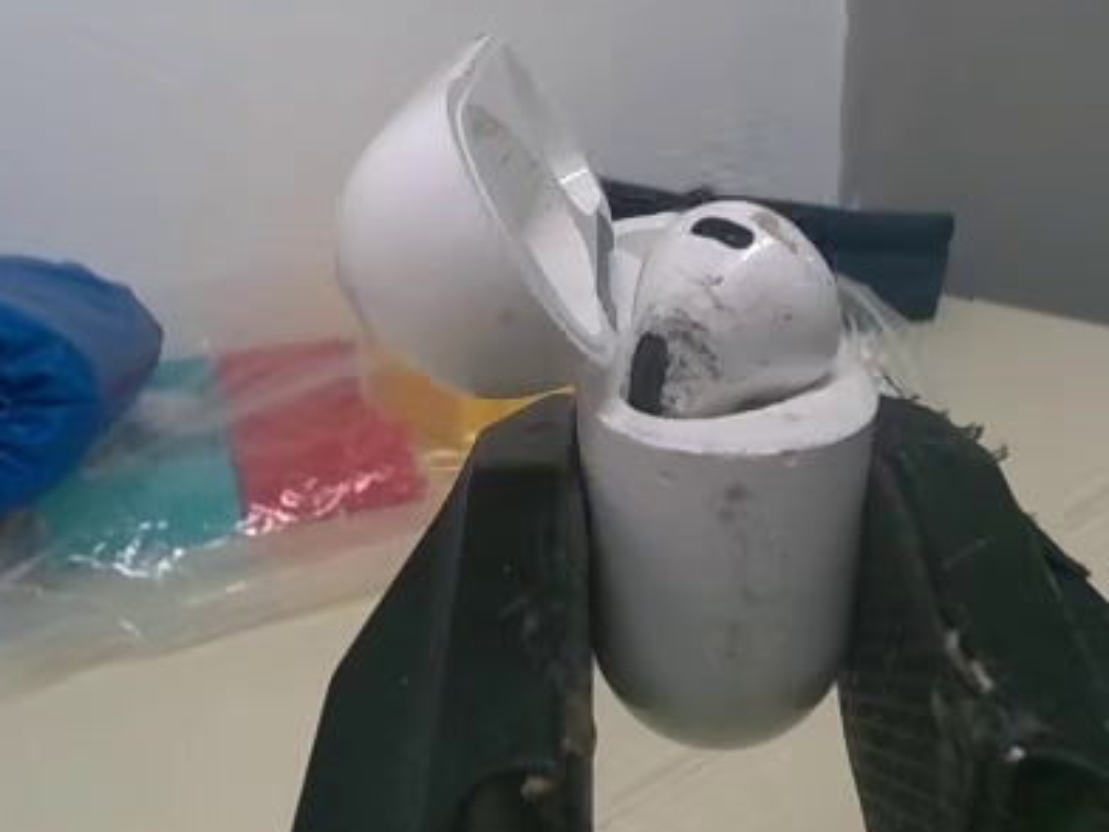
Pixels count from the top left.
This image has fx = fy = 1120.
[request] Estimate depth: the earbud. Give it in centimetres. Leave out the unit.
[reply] 7.3
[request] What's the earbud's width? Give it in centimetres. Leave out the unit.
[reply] 1.4
